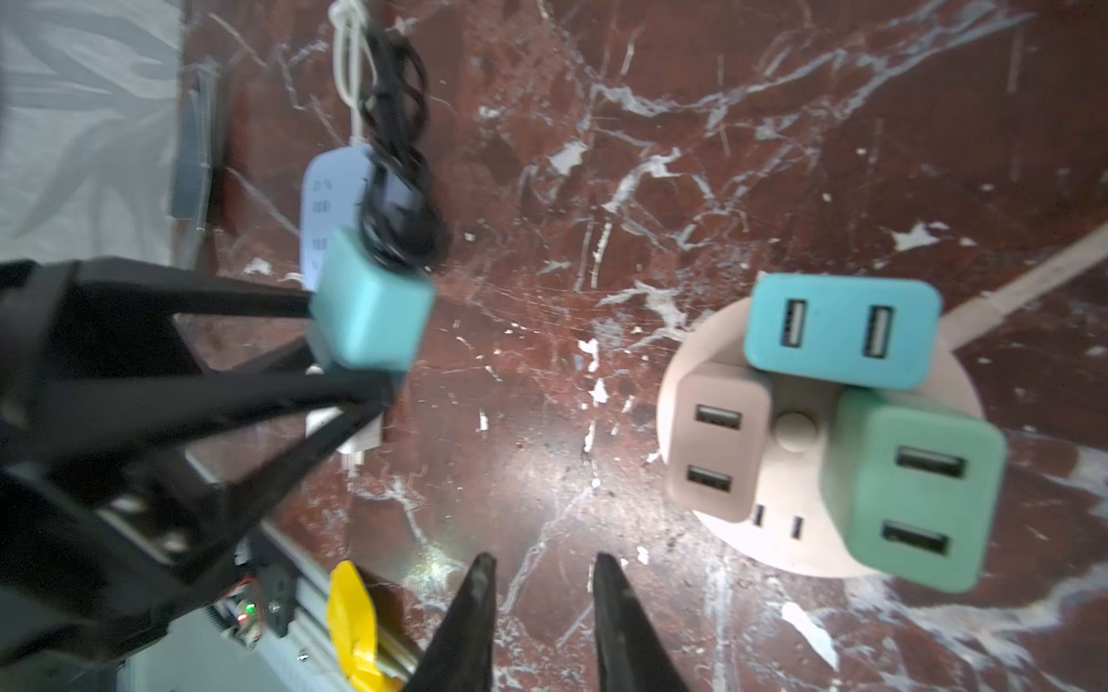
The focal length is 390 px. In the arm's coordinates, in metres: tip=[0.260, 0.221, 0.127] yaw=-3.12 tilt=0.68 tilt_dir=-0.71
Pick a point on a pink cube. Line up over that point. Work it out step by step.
Pink cube: pixel (714, 442)
Spot straight below the gripper: (664, 449)
Error right in the picture ~ 0.033 m
Error up in the picture ~ 0.023 m
Picture right, in the arm's axes = (cos(yaw), sin(yaw)) = (cos(-3.12), sin(-3.12)) = (-1.000, -0.022)
Picture up, in the arm's axes = (-sin(yaw), cos(yaw)) = (0.022, -1.000)
Move = error right * picture right + error up * picture up = 0.033 * (-1.000, -0.022) + 0.023 * (0.022, -1.000) = (-0.032, -0.024) m
Target = tip + move = (0.260, 0.221) + (-0.032, -0.024) = (0.228, 0.197) m
Distance to move = sqrt((-0.032)**2 + (-0.024)**2) = 0.040 m
Already lined up (within 0.02 m)? 0.040 >= 0.02, so no
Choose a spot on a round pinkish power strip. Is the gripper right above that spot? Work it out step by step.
Round pinkish power strip: pixel (780, 540)
Spot straight below the gripper: (664, 449)
Error right in the picture ~ 0.052 m
Error up in the picture ~ -0.019 m
Picture right, in the arm's axes = (cos(yaw), sin(yaw)) = (cos(-3.12), sin(-3.12)) = (-1.000, -0.022)
Picture up, in the arm's axes = (-sin(yaw), cos(yaw)) = (0.022, -1.000)
Move = error right * picture right + error up * picture up = 0.052 * (-1.000, -0.022) + (-0.019) * (0.022, -1.000) = (-0.052, 0.018) m
Target = tip + move = (0.260, 0.221) + (-0.052, 0.018) = (0.208, 0.239) m
Distance to move = sqrt((-0.052)**2 + 0.018**2) = 0.055 m
Lined up (within 0.02 m)? 0.055 >= 0.02, so no
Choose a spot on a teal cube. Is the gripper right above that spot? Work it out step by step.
Teal cube: pixel (841, 335)
Spot straight below the gripper: (664, 449)
Error right in the picture ~ 0.062 m
Error up in the picture ~ 0.055 m
Picture right, in the arm's axes = (cos(yaw), sin(yaw)) = (cos(-3.12), sin(-3.12)) = (-1.000, -0.022)
Picture up, in the arm's axes = (-sin(yaw), cos(yaw)) = (0.022, -1.000)
Move = error right * picture right + error up * picture up = 0.062 * (-1.000, -0.022) + 0.055 * (0.022, -1.000) = (-0.061, -0.056) m
Target = tip + move = (0.260, 0.221) + (-0.061, -0.056) = (0.199, 0.165) m
Distance to move = sqrt((-0.061)**2 + (-0.056)**2) = 0.083 m
Lined up (within 0.02 m)? 0.083 >= 0.02, so no
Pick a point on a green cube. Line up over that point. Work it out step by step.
Green cube: pixel (910, 491)
Spot straight below the gripper: (664, 449)
Error right in the picture ~ 0.077 m
Error up in the picture ~ 0.018 m, ignoring height (the point only appears below the landing spot because of the viewpoint)
Picture right, in the arm's axes = (cos(yaw), sin(yaw)) = (cos(-3.12), sin(-3.12)) = (-1.000, -0.022)
Picture up, in the arm's axes = (-sin(yaw), cos(yaw)) = (0.022, -1.000)
Move = error right * picture right + error up * picture up = 0.077 * (-1.000, -0.022) + 0.018 * (0.022, -1.000) = (-0.077, -0.020) m
Target = tip + move = (0.260, 0.221) + (-0.077, -0.020) = (0.183, 0.201) m
Distance to move = sqrt((-0.077)**2 + (-0.020)**2) = 0.080 m
Already lined up (within 0.02 m)? 0.080 >= 0.02, so no
